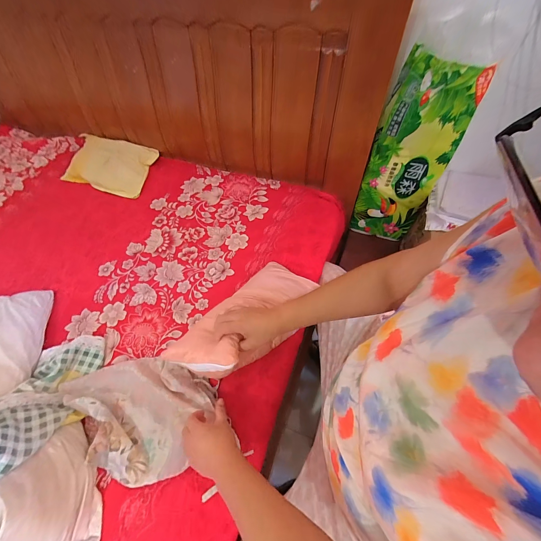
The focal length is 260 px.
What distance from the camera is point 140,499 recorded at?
512mm

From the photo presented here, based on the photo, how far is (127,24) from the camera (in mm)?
732

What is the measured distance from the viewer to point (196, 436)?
1.531 ft

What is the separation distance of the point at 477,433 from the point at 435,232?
633mm

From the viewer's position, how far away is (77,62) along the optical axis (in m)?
0.89

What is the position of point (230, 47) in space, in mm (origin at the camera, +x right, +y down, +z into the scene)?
(-107, -587, 681)

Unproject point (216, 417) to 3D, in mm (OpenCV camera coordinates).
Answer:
(-103, 280, 507)

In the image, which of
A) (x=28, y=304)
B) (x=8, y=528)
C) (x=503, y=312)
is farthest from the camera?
(x=28, y=304)

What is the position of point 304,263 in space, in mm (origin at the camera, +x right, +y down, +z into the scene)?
(99, -21, 766)

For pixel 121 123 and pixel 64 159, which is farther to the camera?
pixel 64 159

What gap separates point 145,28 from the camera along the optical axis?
28.09 inches

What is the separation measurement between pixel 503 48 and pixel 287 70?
47.7 centimetres

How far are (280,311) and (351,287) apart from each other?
13.6 centimetres

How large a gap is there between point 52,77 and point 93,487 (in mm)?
1335

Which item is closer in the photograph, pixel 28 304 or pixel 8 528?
pixel 8 528

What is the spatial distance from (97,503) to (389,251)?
1036 mm

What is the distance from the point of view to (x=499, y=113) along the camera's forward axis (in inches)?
25.74

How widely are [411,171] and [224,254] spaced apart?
0.59 meters

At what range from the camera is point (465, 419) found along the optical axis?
0.21 m

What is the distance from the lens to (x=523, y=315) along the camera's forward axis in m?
0.20

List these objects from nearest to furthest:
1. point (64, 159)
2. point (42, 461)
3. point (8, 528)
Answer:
point (8, 528), point (42, 461), point (64, 159)

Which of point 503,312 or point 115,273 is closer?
point 503,312

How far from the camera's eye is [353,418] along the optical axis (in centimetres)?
36.9
